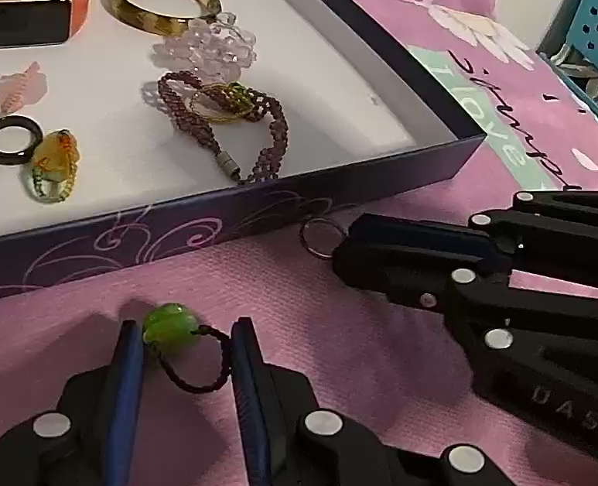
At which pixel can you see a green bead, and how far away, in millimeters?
[169,324], 120 millimeters

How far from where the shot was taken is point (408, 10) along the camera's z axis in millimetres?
379

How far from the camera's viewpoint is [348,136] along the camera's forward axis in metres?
0.222

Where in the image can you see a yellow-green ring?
(54,165)

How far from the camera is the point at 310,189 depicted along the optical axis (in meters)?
0.157

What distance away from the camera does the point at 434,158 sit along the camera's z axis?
19.9cm

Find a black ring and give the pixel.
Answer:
[8, 141]

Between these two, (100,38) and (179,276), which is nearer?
(179,276)

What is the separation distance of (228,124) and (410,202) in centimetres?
8.8

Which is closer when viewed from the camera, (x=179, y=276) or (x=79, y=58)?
(x=179, y=276)

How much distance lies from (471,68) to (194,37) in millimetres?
241

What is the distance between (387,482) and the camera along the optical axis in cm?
6.9

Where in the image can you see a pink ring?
[22, 88]

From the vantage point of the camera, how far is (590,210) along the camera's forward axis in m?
0.155

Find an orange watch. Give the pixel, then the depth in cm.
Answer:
(18, 13), 15.8 cm

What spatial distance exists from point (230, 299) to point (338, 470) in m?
0.082

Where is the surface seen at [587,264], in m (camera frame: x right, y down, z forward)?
(0.103, 0.009, 0.146)

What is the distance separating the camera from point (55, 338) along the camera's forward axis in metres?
0.116

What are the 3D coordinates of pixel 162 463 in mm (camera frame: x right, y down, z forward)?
(-32, 58, 110)

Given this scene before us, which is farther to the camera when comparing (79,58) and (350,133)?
(350,133)

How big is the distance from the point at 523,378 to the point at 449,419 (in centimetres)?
5.6

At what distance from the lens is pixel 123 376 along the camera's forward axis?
0.092 meters

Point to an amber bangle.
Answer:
(166, 1)
